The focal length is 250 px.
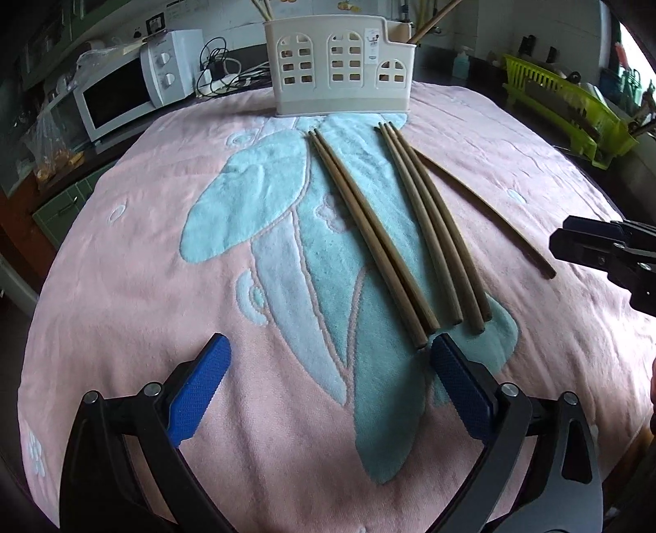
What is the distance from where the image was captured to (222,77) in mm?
596

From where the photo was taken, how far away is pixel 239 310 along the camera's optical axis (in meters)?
0.127

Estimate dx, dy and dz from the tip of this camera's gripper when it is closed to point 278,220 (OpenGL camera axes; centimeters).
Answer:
(-3.6, 6.5, -3.9)

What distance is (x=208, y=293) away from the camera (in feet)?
0.437

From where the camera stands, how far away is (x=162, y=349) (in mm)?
111

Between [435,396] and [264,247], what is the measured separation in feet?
0.421

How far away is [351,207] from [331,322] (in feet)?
0.274

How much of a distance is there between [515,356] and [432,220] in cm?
10.3

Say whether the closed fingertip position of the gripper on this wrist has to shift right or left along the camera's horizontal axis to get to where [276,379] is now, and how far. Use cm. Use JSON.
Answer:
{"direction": "left", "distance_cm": 2.4}

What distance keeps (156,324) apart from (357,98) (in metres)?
0.333

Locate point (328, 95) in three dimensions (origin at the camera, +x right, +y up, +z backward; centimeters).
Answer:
(-0.3, 22.1, -27.6)

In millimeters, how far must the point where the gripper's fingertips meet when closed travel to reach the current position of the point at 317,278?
30

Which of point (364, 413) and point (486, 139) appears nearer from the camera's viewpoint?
point (364, 413)

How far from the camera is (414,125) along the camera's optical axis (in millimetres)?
269

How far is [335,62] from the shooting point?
239 mm

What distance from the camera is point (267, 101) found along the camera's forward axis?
1.172ft

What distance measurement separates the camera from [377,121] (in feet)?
0.896

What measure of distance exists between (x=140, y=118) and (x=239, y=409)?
899mm

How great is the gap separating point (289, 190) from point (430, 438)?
0.186 m

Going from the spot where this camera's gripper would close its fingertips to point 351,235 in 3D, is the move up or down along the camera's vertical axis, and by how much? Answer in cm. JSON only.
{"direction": "up", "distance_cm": 5.4}

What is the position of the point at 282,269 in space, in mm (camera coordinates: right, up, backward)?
(-28, -2, -144)

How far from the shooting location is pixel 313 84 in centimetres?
26.2

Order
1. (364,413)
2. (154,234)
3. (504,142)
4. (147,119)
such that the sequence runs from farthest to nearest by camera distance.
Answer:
(147,119) > (504,142) > (154,234) > (364,413)

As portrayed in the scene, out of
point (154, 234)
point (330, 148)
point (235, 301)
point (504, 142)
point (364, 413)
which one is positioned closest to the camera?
point (364, 413)

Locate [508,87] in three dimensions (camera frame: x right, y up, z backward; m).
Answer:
(0.587, 0.588, -0.516)

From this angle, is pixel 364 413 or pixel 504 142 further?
pixel 504 142

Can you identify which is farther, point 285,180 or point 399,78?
point 399,78
